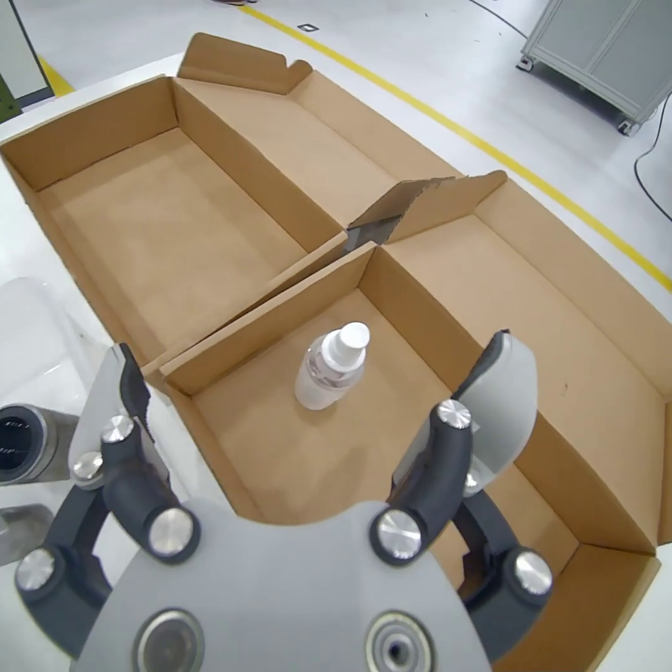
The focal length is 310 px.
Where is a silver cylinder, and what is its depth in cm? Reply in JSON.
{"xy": [16, 444], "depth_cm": 20.9}
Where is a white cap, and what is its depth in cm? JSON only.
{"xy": [347, 346], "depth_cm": 15.3}
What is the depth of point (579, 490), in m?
0.217
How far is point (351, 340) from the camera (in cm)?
15.3
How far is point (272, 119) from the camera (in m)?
0.384
